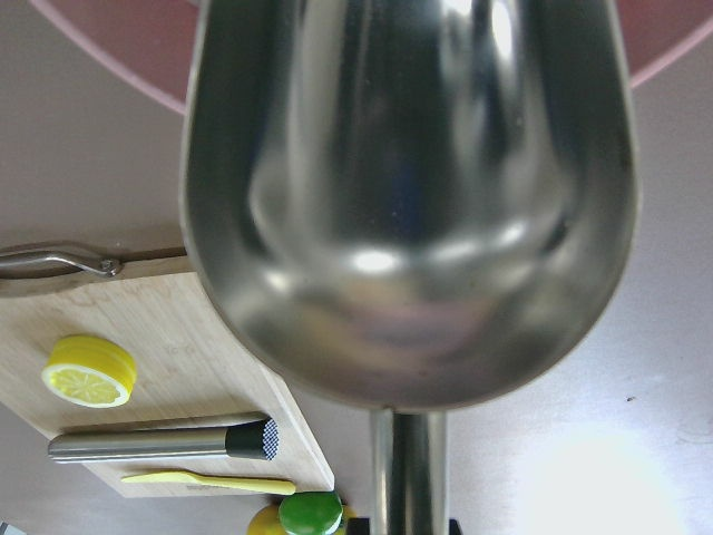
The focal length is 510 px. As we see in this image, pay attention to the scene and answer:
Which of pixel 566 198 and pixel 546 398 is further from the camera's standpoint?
pixel 546 398

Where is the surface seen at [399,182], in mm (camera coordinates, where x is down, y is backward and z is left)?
(-20, -122, -10)

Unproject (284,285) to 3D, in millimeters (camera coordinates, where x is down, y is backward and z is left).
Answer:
(5, -119, 17)

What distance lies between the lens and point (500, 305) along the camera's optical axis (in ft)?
0.394

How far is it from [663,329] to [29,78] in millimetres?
399

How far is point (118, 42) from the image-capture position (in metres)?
0.135

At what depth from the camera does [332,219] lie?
120 millimetres

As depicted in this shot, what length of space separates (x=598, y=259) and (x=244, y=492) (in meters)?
0.515

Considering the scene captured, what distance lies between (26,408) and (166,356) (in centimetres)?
16.4

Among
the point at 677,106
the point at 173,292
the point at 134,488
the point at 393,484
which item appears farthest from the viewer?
the point at 134,488

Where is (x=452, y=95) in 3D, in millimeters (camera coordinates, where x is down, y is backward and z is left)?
(-41, -124, -23)

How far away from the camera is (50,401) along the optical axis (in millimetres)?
421

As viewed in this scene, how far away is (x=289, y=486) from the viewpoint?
1.676ft

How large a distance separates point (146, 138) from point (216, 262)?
17.2 cm

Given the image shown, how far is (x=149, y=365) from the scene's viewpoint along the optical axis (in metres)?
0.377

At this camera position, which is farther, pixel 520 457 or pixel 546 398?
pixel 520 457

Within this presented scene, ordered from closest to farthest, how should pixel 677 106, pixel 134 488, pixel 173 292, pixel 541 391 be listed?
1. pixel 677 106
2. pixel 173 292
3. pixel 541 391
4. pixel 134 488

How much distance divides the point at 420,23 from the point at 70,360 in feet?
1.074

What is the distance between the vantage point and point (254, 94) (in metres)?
0.124

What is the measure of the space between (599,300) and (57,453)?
47.4 cm

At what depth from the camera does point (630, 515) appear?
586 millimetres

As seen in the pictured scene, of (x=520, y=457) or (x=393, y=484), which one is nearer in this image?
(x=393, y=484)

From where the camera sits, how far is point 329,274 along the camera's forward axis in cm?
11.8
